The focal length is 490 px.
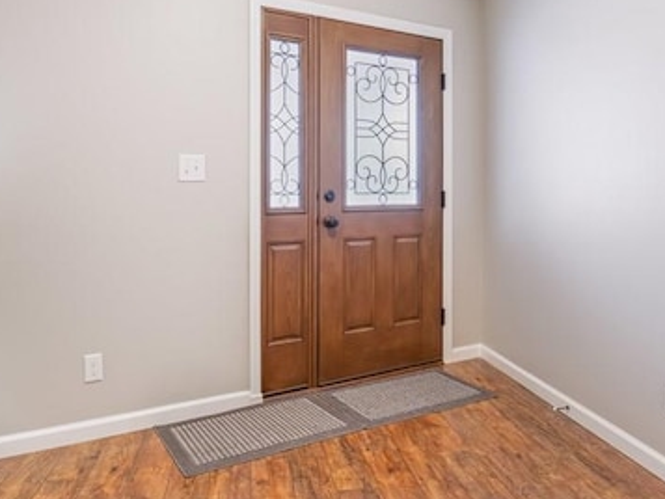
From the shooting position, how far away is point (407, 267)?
311 centimetres

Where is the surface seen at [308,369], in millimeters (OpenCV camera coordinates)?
(-145, 653, 2846)

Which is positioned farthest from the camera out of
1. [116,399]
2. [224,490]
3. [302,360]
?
[302,360]

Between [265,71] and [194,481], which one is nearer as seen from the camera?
[194,481]

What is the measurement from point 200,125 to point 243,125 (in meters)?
0.22

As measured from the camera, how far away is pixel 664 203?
2.01m

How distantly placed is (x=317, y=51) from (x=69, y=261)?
166cm

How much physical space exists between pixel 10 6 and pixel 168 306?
1499mm

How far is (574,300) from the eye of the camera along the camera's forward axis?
8.37ft

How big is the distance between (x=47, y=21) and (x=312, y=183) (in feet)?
4.84

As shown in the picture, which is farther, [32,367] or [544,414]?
[544,414]

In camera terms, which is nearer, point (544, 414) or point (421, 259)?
point (544, 414)

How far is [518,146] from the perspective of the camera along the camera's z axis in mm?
2881

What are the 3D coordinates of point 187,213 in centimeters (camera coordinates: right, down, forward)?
(-73, -19, 240)

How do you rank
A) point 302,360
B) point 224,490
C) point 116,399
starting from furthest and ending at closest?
point 302,360 → point 116,399 → point 224,490

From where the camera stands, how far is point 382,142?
9.65 feet

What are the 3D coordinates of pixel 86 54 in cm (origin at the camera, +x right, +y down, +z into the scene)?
(-112, -88, 209)

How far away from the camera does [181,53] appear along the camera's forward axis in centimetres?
228

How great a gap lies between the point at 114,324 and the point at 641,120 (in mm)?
2496

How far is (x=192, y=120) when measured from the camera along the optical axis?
2.35 metres

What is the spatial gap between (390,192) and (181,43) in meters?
1.46

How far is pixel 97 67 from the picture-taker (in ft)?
6.95

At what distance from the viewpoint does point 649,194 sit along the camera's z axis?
2075mm
